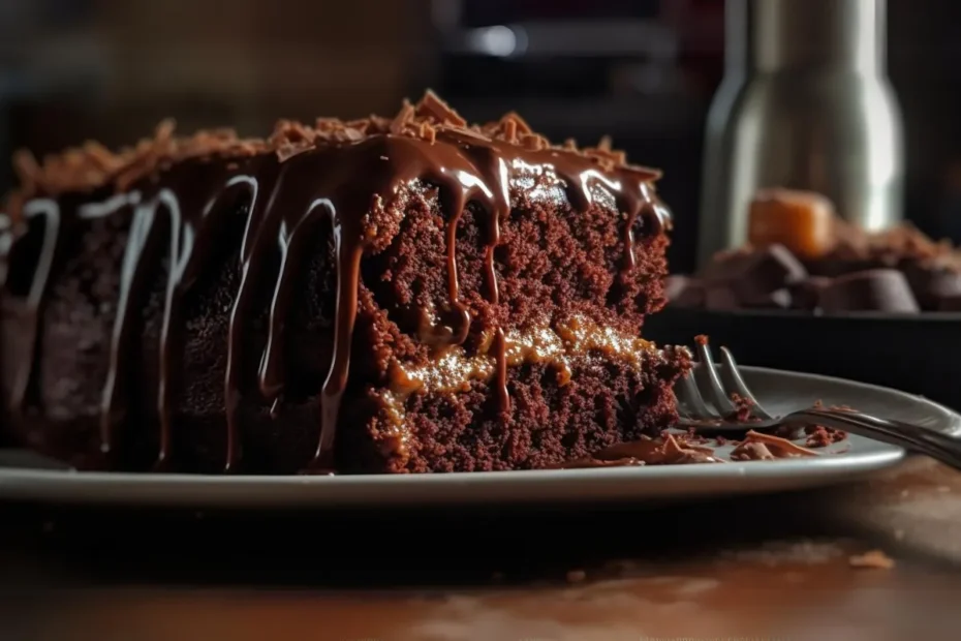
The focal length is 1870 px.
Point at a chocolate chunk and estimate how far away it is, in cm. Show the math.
Position in the image: (869, 293)
Endpoints: (820, 294), (910, 292)
Size in pixels = √((910 − 820)² + (294 − 292)²) = 90 px
Actual size ≈ 2.8 cm
Depth = focal length × actual size / size in pixels = 1870 × 2.8 / 90 = 58.2 cm
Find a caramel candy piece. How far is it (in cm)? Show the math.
Position in the image: (793, 221)
Endpoints: (749, 212), (834, 232)
Size in pixels = √((834 − 749)² + (232 − 212)²) = 87 px
Actual size ≈ 3.3 cm
Depth = focal length × actual size / size in pixels = 1870 × 3.3 / 87 = 70.9 cm
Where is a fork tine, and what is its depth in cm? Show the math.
Position in the image: (741, 384)
Endpoints: (721, 347), (766, 420)
Size in pixels = √((766 − 721)² + (420 − 347)²) = 86 px
Actual size ≈ 2.2 cm
Depth = focal length × actual size / size in pixels = 1870 × 2.2 / 86 = 47.8 cm
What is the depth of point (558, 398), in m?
0.471
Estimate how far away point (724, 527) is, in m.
0.414
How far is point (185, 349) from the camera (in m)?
0.454
